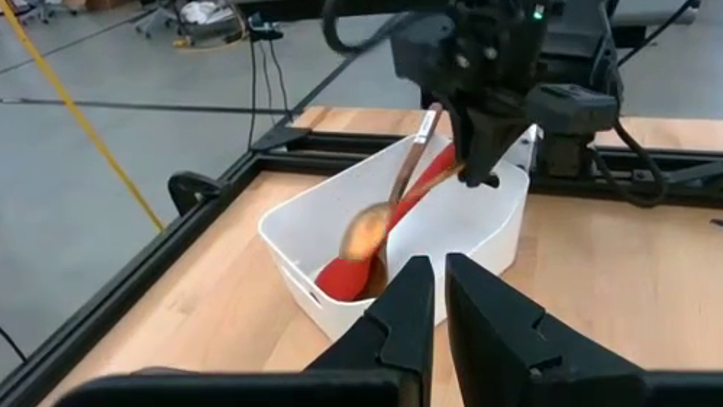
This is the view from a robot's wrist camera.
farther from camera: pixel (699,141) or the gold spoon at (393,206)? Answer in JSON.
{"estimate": "pixel (699,141)"}
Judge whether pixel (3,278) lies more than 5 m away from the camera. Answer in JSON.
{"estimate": false}
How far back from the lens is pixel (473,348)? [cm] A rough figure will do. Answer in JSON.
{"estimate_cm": 8}
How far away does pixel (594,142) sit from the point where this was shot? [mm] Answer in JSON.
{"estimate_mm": 519}
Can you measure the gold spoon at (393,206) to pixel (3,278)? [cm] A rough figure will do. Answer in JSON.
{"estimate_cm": 216}
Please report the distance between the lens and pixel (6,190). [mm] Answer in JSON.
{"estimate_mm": 2619}
